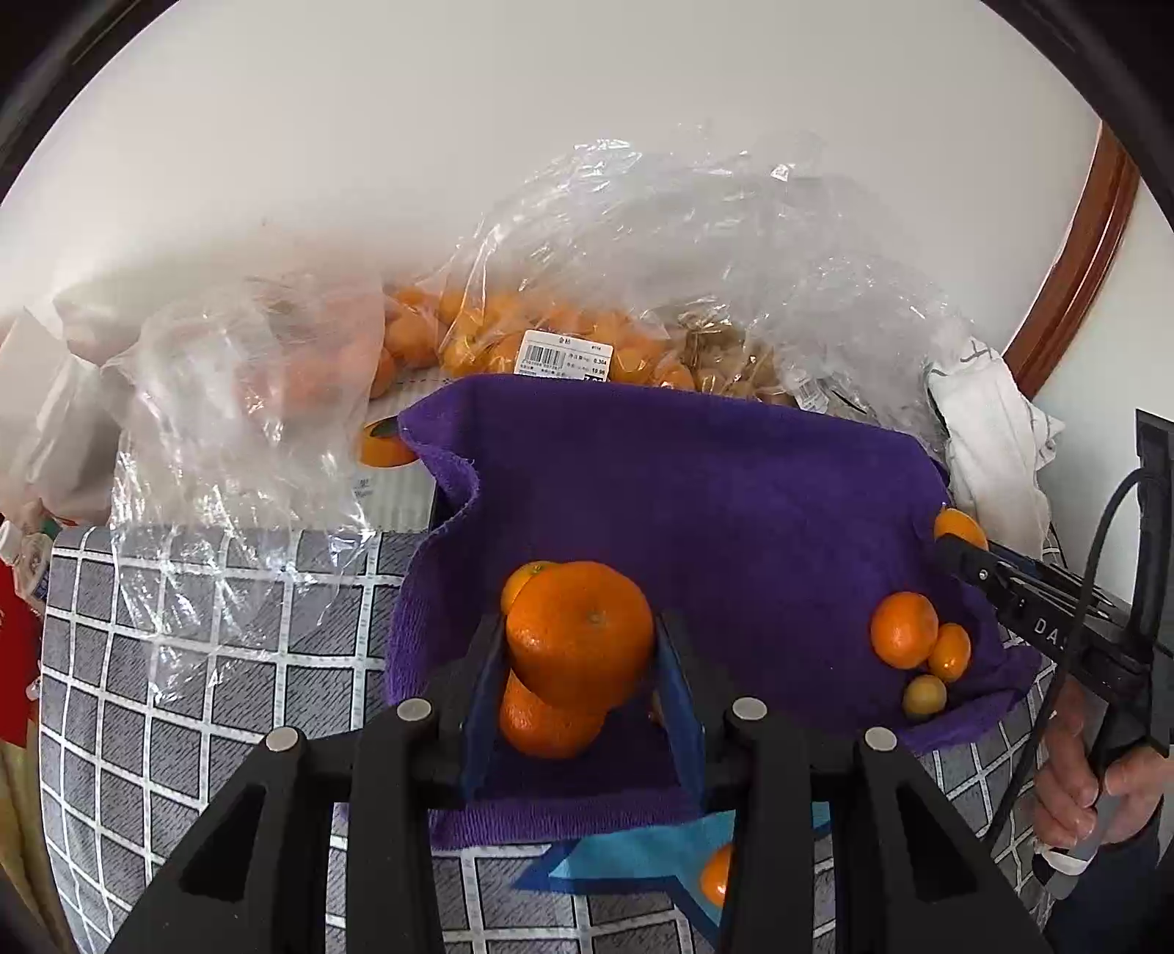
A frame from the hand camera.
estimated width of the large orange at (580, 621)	3.6 cm.
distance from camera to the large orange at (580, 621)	10.4 cm.
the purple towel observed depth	24.4 cm.
